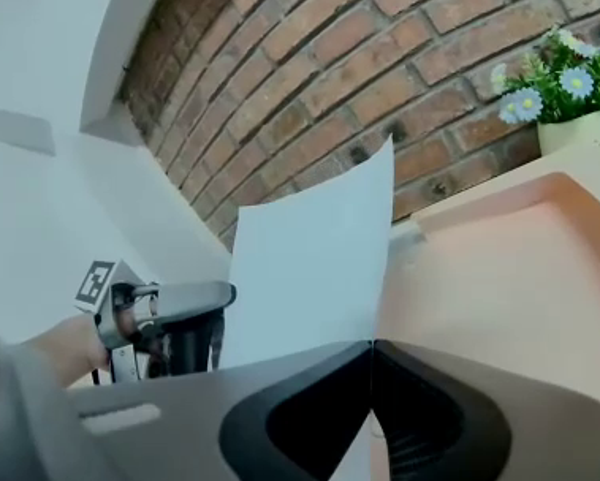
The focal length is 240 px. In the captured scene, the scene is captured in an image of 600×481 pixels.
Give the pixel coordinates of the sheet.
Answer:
[315, 258]

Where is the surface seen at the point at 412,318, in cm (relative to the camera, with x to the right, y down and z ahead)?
(11.4, 8.6, 22.8)

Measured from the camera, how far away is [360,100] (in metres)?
0.334

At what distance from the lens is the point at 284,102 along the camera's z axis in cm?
39.8

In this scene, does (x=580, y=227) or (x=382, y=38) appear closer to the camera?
(x=580, y=227)

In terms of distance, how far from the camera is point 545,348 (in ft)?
0.336

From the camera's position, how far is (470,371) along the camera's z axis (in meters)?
0.064

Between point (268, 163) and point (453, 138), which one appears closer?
point (453, 138)

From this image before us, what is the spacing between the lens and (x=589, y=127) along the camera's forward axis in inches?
4.61

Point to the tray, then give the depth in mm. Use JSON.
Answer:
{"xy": [561, 284], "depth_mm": 118}

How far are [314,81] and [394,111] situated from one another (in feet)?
0.471

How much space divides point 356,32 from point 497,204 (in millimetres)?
319

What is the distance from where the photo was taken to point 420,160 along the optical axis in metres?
0.339

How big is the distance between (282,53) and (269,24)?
57 millimetres

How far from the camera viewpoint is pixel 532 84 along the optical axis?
14.2cm

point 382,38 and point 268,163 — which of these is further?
point 268,163

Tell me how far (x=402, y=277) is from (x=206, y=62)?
0.543 meters

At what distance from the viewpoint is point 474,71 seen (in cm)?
22.5

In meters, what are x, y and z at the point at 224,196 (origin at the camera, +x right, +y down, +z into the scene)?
(-0.193, -0.106, 0.614)
